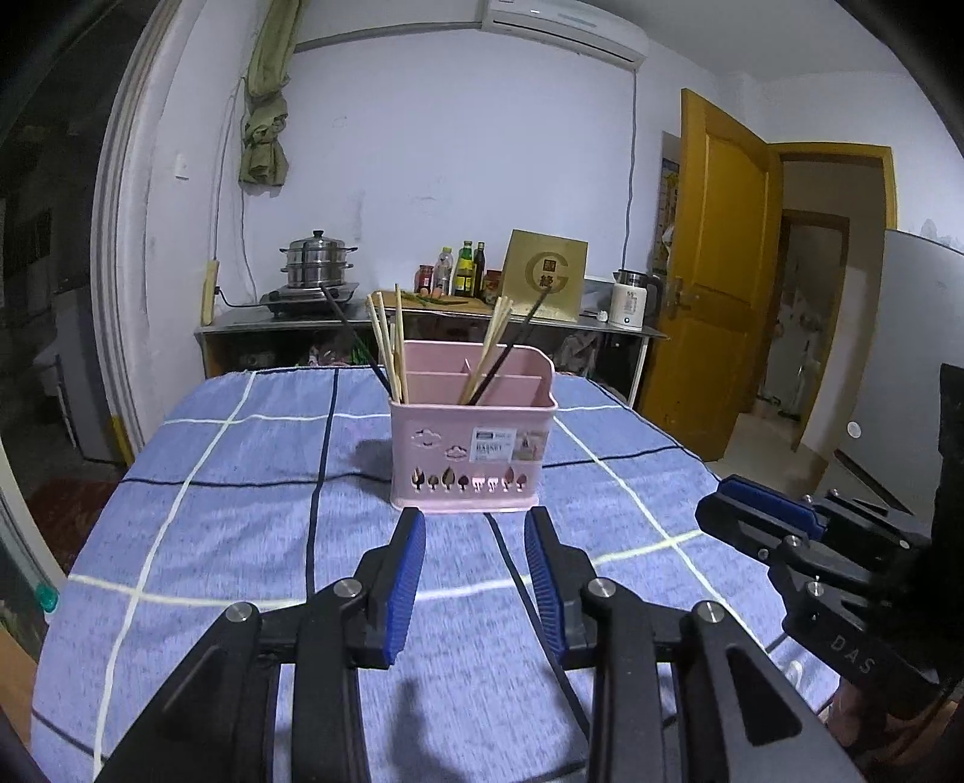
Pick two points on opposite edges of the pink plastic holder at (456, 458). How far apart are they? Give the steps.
Actual size ≈ 13.8 cm
Edges: (391, 425), (549, 432)
Size in the image = √((549 - 391)² + (432 - 425)²) = 158 px
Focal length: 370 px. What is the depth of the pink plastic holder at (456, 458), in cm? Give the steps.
Depth = focal length × actual size / size in the image = 370 × 13.8 / 158 = 32.3 cm
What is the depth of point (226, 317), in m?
1.13
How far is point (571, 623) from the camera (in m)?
0.07
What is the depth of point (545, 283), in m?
1.24
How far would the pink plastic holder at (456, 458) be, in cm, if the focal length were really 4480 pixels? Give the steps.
Depth = focal length × actual size / size in the image = 4480 × 13.8 / 158 = 391.3 cm
